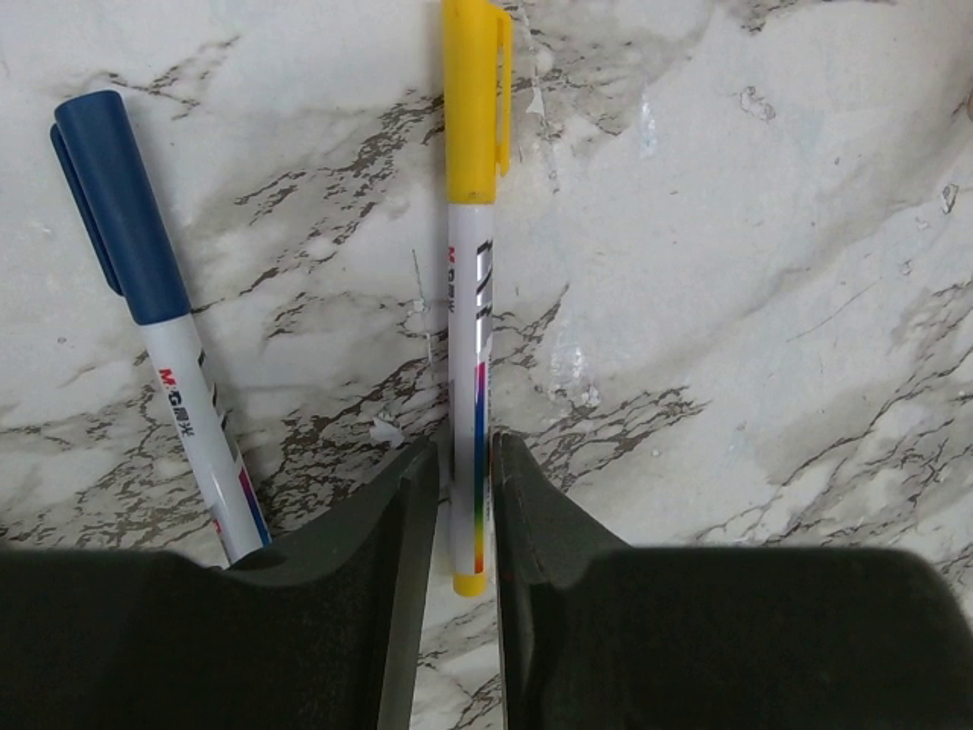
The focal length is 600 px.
Query: Which side edge of the image does the pen at (93,137) manage to be nearer to than the yellow cap at (478,29), left or right?
Result: Left
Query: If a cloth is pulled across the picture starting from the right edge, which gets covered first: the yellow cap at (478,29) or the pen at (93,137)?
Result: The yellow cap
